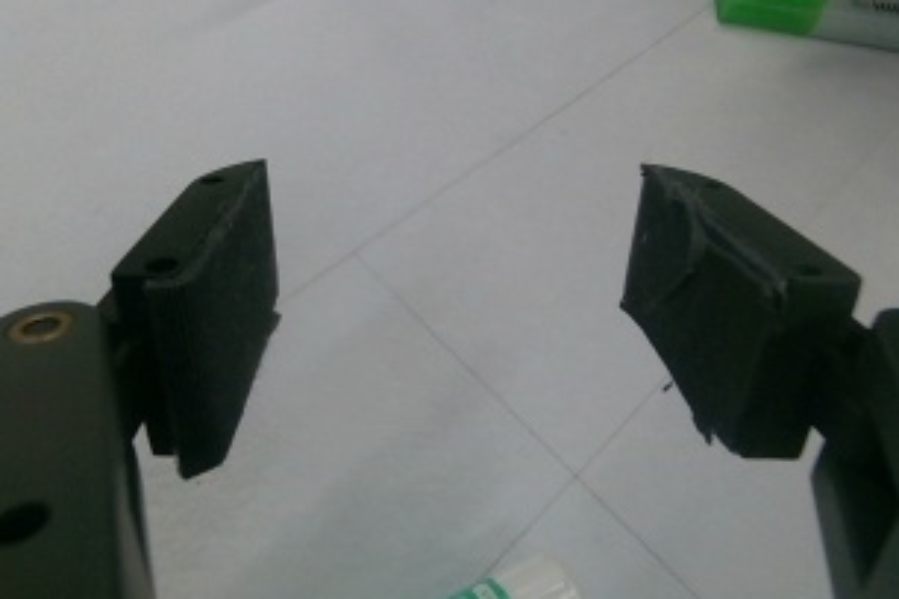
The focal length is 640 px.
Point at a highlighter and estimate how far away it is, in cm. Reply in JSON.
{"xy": [862, 19], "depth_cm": 26.9}
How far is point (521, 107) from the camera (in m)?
0.242
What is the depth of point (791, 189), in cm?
23.1
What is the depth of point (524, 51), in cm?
25.9
